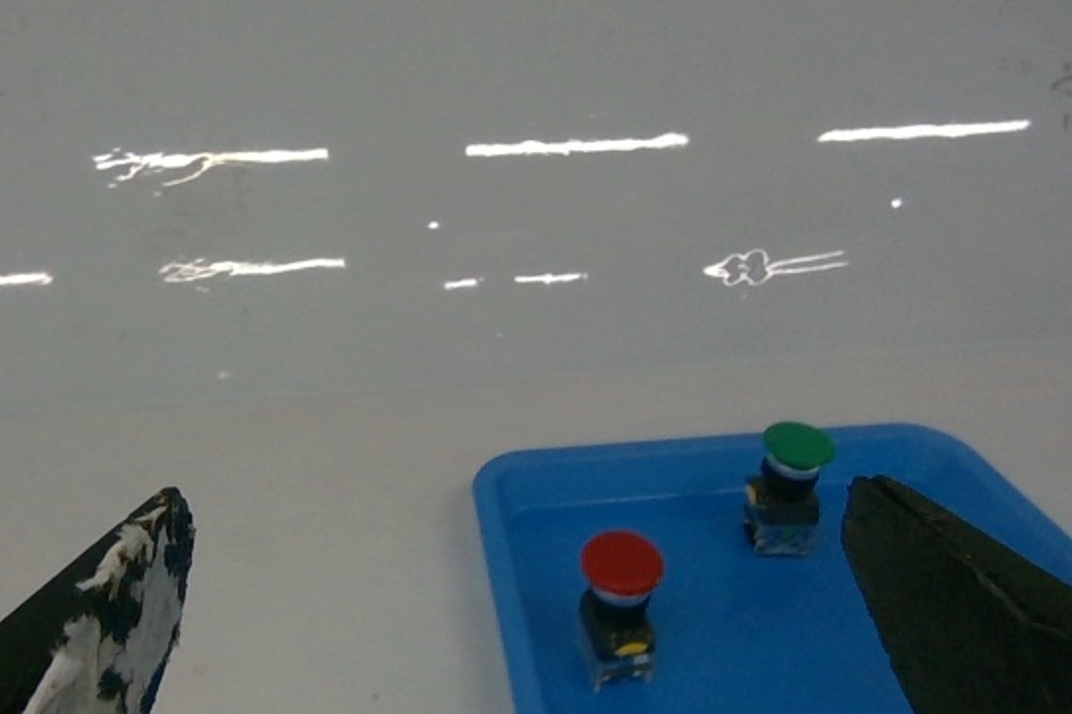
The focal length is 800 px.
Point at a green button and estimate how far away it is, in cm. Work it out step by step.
Position in the image: (798, 444)
Opposite edges: (766, 446), (833, 446)
Size in pixels = 833 - 766 = 67 px
Real size ≈ 3.7 cm
Distance from the camera = focal length × real size / size in pixels = 800 × 3.7 / 67 = 44.2 cm
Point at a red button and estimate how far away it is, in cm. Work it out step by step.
Position in the image: (622, 562)
Opposite edges: (582, 563), (663, 563)
Size in pixels = 663 - 582 = 81 px
Real size ≈ 3.8 cm
Distance from the camera = focal length × real size / size in pixels = 800 × 3.8 / 81 = 37.5 cm
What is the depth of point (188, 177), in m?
0.612
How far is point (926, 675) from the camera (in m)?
0.088
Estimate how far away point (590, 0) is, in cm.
61.3
